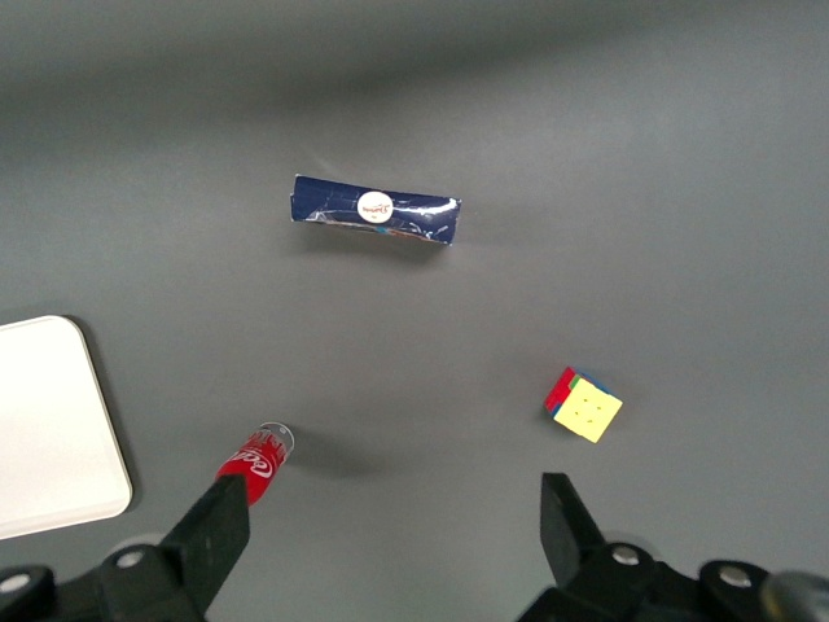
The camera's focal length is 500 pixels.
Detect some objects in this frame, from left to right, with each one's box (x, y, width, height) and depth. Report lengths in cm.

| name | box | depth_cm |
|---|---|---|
| white tray | [0, 316, 132, 223] | 63.2 |
| red soda can | [216, 422, 78, 85] | 54.8 |
| dark blue box | [291, 175, 170, 70] | 45.4 |
| rubik's cube | [544, 367, 78, 76] | 55.0 |

